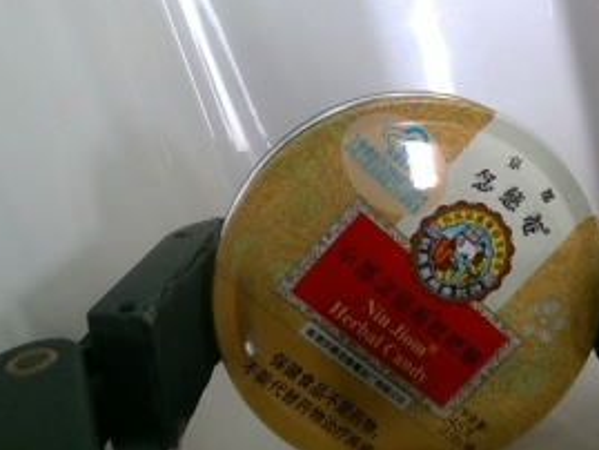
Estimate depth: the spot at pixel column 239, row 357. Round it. Approximately 3 inches
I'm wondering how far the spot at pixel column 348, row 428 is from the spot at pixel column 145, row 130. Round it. Approximately 5 inches
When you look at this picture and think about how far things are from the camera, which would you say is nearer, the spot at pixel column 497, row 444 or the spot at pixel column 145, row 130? The spot at pixel column 497, row 444
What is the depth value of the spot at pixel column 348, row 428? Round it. Approximately 3 inches
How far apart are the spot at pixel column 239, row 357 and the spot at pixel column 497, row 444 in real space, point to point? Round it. Approximately 2 inches
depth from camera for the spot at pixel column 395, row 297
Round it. Approximately 3 inches
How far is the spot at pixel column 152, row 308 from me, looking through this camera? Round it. Approximately 3 inches
